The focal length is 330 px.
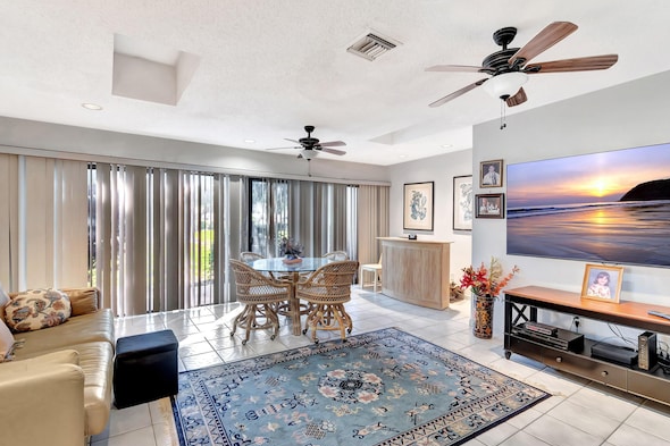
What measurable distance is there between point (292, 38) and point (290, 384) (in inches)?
102

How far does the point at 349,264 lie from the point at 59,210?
3.62m

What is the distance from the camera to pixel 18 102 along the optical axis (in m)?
3.15

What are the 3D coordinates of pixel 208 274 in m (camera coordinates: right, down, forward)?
(-1.98, 0.80, 5.04)

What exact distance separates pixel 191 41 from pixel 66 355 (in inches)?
76.2

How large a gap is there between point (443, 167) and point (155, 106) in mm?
4689

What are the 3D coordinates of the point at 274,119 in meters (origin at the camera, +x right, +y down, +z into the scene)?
(-0.70, -1.19, 3.73)

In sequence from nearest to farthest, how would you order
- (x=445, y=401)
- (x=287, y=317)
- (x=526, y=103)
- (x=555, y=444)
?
(x=555, y=444) → (x=445, y=401) → (x=526, y=103) → (x=287, y=317)

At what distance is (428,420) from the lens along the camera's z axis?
2216 millimetres

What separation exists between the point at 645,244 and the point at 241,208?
485 centimetres

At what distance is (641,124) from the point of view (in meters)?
2.81

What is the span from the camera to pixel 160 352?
7.73 feet

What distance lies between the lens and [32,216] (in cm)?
376

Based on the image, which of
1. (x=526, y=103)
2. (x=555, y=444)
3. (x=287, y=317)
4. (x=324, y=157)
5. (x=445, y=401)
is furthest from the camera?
(x=324, y=157)

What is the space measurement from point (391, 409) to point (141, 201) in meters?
4.09

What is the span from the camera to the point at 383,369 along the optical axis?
2963 millimetres

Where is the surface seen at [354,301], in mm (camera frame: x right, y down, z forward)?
(329, 1313, 5461)

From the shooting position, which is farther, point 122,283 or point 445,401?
point 122,283

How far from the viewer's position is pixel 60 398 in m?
1.38

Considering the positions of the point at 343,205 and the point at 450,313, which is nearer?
the point at 450,313

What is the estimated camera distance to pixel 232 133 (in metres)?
4.34

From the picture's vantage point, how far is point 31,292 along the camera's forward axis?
2.74 meters
